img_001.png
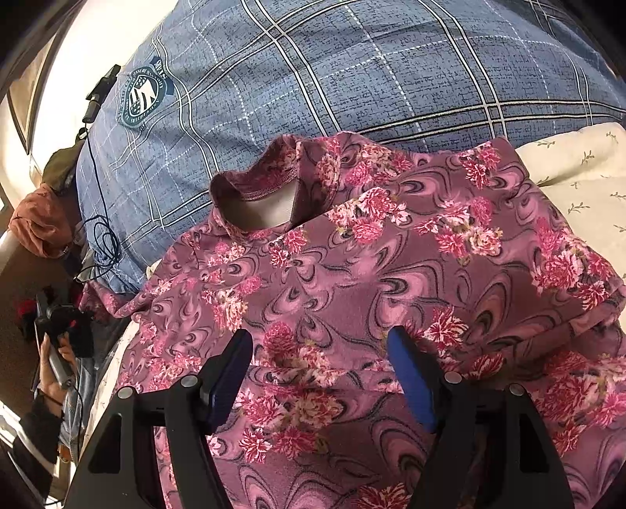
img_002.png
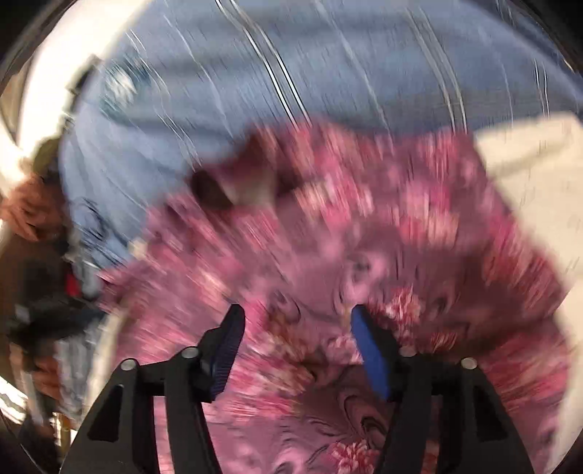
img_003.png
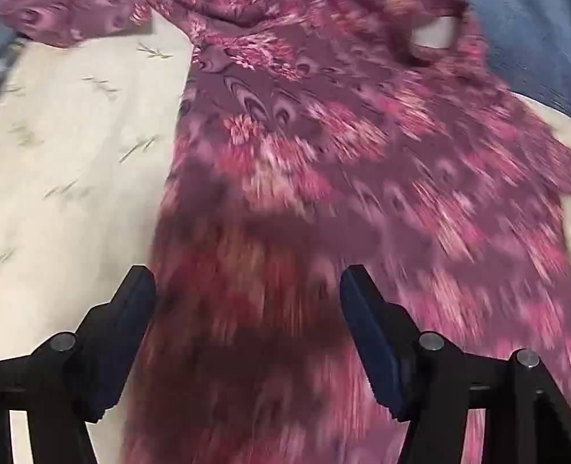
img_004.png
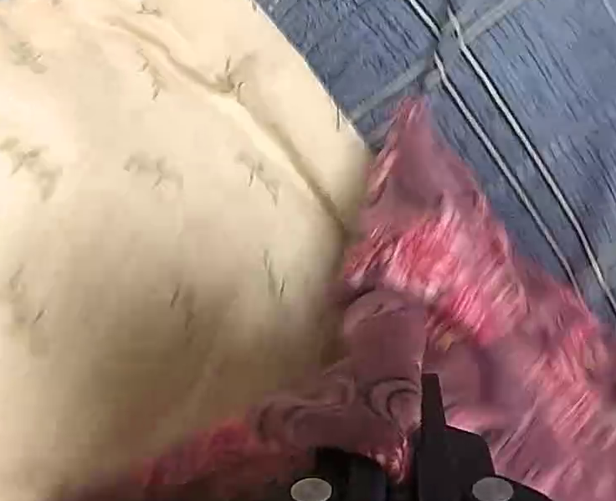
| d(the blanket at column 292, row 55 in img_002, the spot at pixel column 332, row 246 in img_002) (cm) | 17.9 |
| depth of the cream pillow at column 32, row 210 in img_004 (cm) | 14.6 |
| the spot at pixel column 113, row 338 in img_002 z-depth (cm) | 23.7 |
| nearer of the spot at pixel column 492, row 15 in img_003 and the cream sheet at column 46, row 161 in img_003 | cream sheet at column 46, row 161 in img_003 |
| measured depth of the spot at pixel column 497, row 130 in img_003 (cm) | 31.0 |
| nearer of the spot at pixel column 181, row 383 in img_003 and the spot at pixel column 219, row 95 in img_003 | spot at pixel column 181, row 383 in img_003 |
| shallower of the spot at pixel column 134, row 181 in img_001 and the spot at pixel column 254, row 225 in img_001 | spot at pixel column 254, row 225 in img_001 |
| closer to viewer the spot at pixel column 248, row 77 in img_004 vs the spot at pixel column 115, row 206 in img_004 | spot at pixel column 115, row 206 in img_004 |
